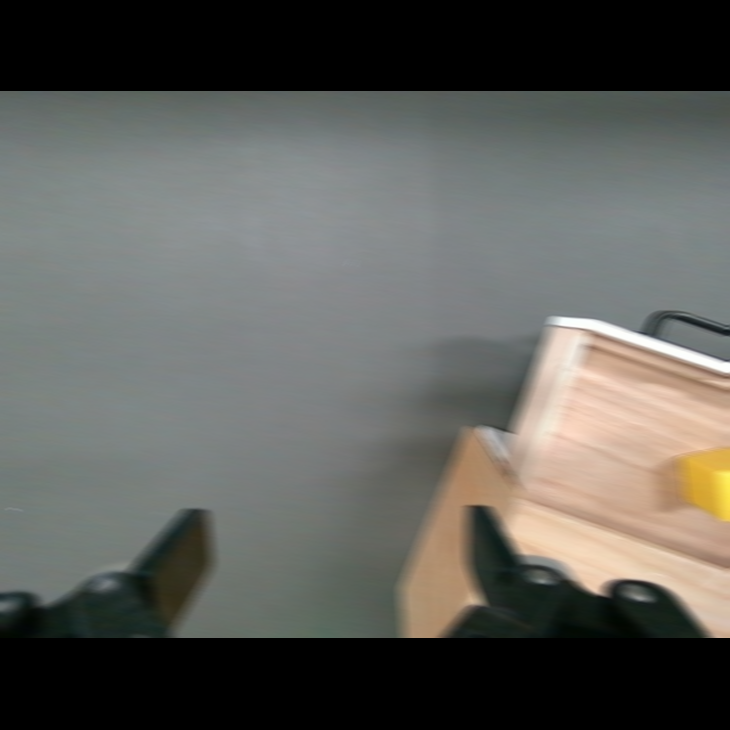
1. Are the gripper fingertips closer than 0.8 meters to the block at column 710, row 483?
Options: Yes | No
Yes
